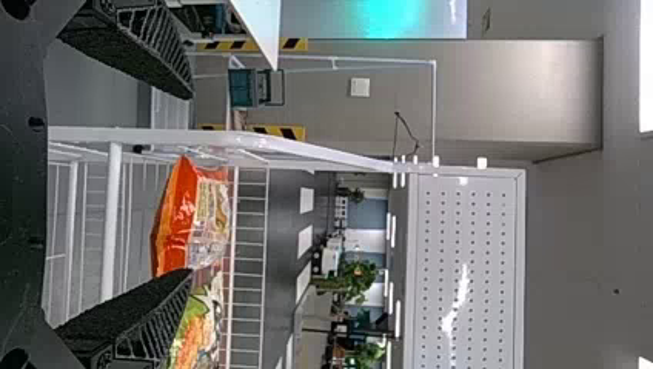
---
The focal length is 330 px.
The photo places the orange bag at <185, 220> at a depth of 0.36 m.
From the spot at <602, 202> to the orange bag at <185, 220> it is 2.48 m.
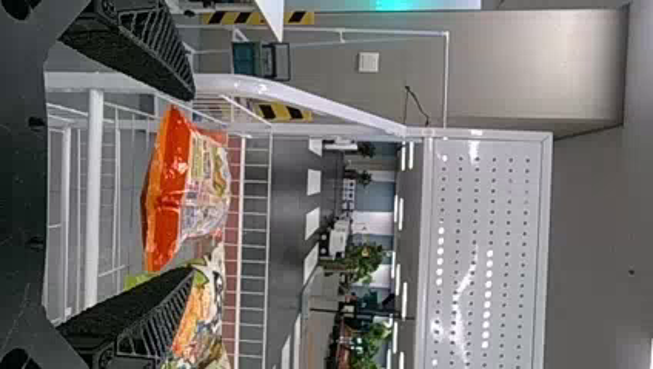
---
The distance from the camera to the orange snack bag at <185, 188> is 0.33 m.
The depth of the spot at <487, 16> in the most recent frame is 2.03 m.
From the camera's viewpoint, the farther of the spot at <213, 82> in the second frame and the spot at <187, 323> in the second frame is the spot at <187, 323> in the second frame.
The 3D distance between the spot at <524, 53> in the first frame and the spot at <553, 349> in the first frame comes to 2.11 m.
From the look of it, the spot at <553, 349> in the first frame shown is 2.41 m from the camera.
